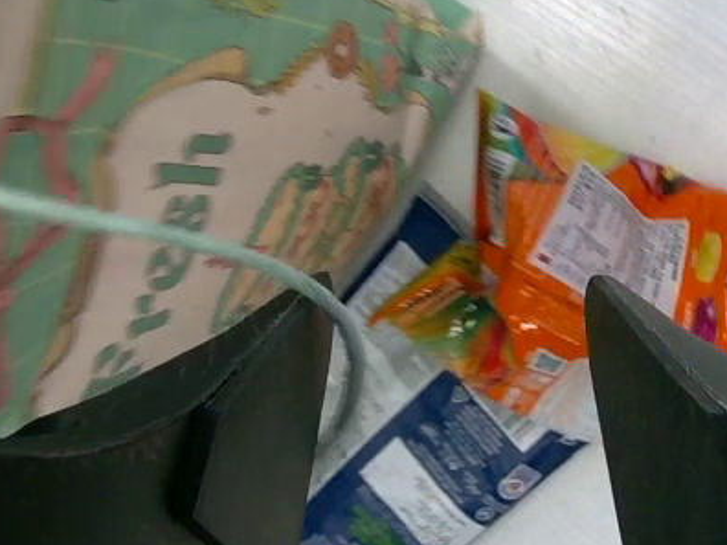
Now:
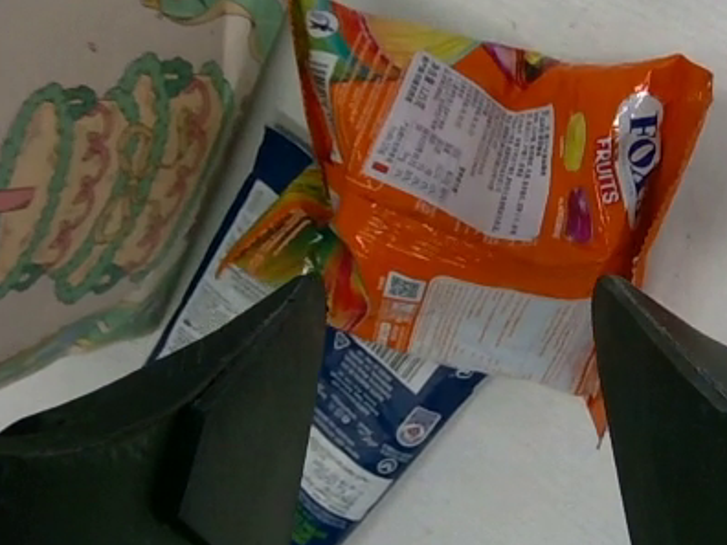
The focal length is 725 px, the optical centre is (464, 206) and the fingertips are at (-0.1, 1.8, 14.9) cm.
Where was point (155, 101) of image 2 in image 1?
[356, 177]
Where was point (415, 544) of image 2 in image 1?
out of view
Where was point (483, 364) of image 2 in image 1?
[593, 435]
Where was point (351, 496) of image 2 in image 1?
[448, 537]
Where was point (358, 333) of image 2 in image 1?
[488, 393]
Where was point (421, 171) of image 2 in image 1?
[577, 266]
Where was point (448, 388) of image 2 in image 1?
[552, 451]
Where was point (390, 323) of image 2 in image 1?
[520, 389]
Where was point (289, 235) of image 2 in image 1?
[444, 301]
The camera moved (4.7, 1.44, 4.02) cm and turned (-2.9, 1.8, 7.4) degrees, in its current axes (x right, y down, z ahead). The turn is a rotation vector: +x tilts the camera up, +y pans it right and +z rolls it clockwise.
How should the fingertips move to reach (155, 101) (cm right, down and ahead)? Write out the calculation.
Match in image 1: (356, 177)
Lens distortion: small
Corrected for the turn = (356, 177) rotated by (2.9, -1.8, -7.4) degrees = (327, 156)
Shift in x = 327 - 155 = 172 px
Pixels from centre = 327 - 464 = -137 px
Depth = (focal length * move right - pixels from centre * move ahead) / shift = (725 * 4.7 - (-137) * 4.02) / 172 = (3407.5 - (-550.74)) / 172 = 3958.24 / 172 = 23.0 cm
Right of the camera = (x - centre x) * depth / focal length = (155 - 464) * 23.0 / 725 = -9.8 cm
Down from the camera = (y - centre y) * depth / focal length = (101 - 206) * 23.0 / 725 = -3.3 cm
Offset = (right, down, depth) - fingertips = (-9.8, -3.3, 23.0) - (-0.1, 1.8, 14.9) = (-9.7, -5.1, 8.1) cm
Between the fingers? no
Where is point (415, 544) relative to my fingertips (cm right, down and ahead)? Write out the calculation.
Match in image 1: out of view, so can't triangulate
Estimated depth: about 30.8 cm
Right of the camera = (x - centre x) * depth / focal length = (415 - 464) * 30.8 / 725 = -2.1 cm
Down from the camera = (y - centre y) * depth / focal length = (544 - 206) * 30.8 / 725 = 14.4 cm
Offset = (right, down, depth) - fingertips = (-2.1, 14.4, 30.8) - (-0.1, 1.8, 14.9) = (-2.0, 12.6, 15.9) cm
Between the fingers? no
